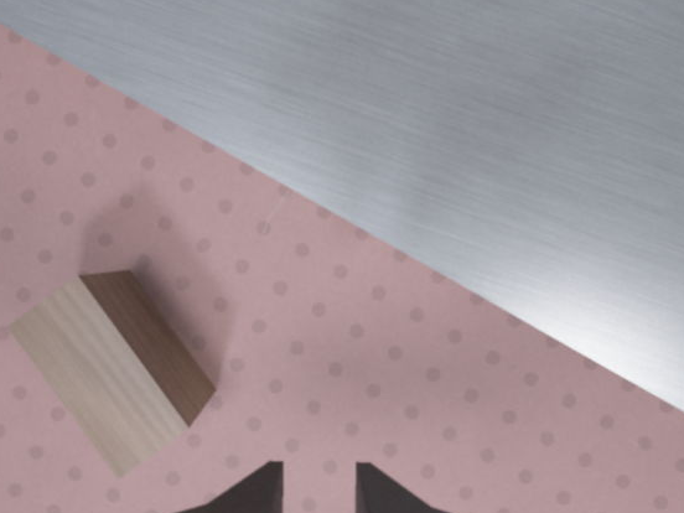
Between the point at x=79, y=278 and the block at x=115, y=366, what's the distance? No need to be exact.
About 3 centimeters, straight-line.
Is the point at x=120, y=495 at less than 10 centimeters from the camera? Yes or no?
no
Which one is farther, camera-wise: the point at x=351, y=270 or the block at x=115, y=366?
The point at x=351, y=270 sits farther back.
